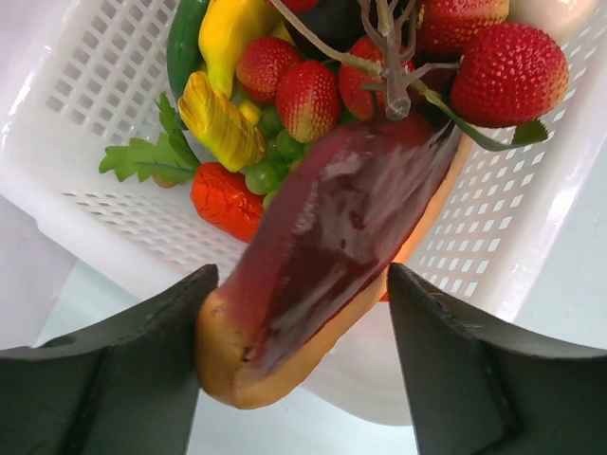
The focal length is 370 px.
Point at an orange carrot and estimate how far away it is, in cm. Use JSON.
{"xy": [224, 203], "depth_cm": 22.3}
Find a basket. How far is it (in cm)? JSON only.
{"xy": [85, 78], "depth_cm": 21.4}
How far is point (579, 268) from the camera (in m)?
0.221
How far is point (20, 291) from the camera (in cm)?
26.0
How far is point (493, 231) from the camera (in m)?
0.153
